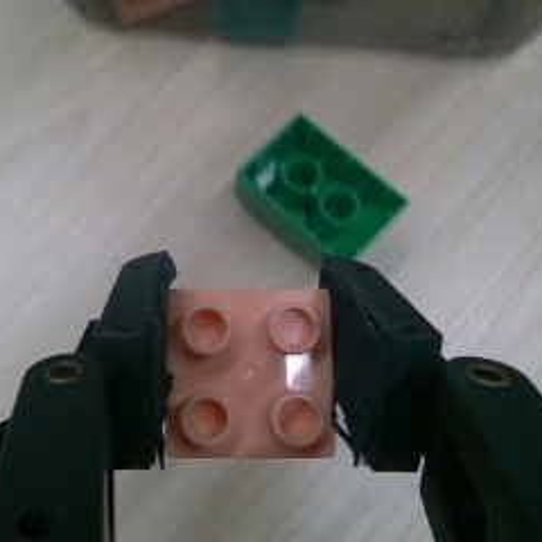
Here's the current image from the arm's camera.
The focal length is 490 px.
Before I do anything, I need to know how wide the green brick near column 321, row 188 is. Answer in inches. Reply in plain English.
To grasp the green brick near column 321, row 188, the gripper must open about 1.9in.
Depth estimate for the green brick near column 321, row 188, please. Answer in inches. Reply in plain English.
In camera coordinates, the green brick near column 321, row 188 has a depth of 6.8in.
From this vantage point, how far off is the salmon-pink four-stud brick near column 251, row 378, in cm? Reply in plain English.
The range from the camera to the salmon-pink four-stud brick near column 251, row 378 is 9.5cm.
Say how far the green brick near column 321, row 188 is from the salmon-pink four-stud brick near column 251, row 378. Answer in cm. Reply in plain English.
The vector from the green brick near column 321, row 188 to the salmon-pink four-stud brick near column 251, row 378 has a length of 9.8cm.
